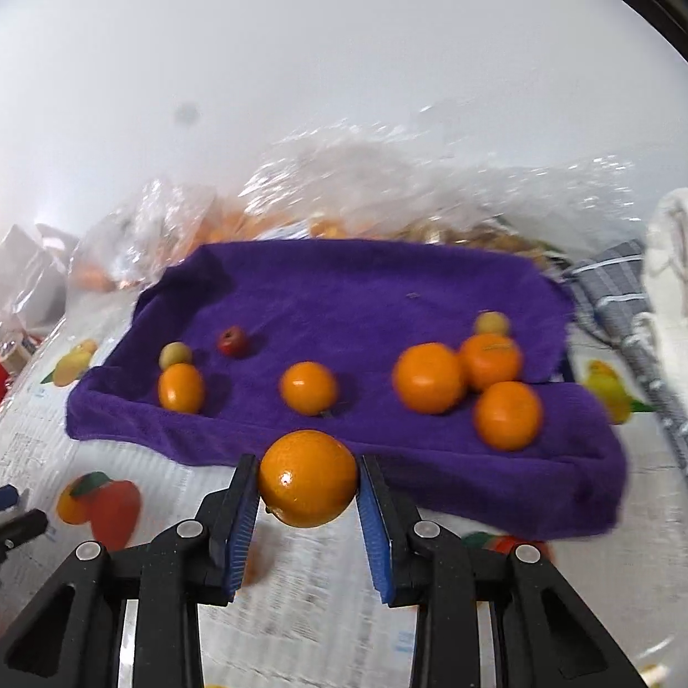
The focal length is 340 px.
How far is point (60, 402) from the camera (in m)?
0.27
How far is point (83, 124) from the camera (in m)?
0.33
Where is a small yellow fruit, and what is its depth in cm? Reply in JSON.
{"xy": [173, 354], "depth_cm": 24.5}
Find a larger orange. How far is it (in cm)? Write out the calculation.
Location: (305, 474)
Edges: (269, 448), (344, 509)
Apparent span = √((344 - 269)² + (509 - 448)²) = 97 px
True span ≈ 3.2 cm
Depth = focal length × true span / apparent span = 340 × 3.2 / 97 = 11.2 cm
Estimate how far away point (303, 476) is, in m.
0.10
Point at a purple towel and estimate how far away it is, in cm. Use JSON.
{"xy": [339, 304], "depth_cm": 28.3}
